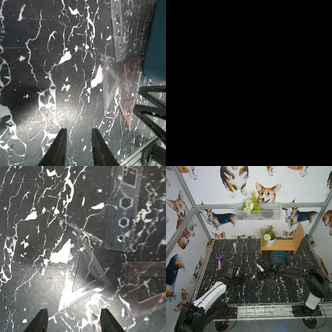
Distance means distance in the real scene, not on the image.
the point at (160, 242) to the point at (34, 197) dist	0.18m
the point at (139, 181) to the point at (153, 285) dist	0.11m
the point at (48, 221) to the point at (104, 172) dist	0.09m
lens-to-point at (139, 181) distance	0.13m
the point at (34, 197) depth (from camera)	0.16m
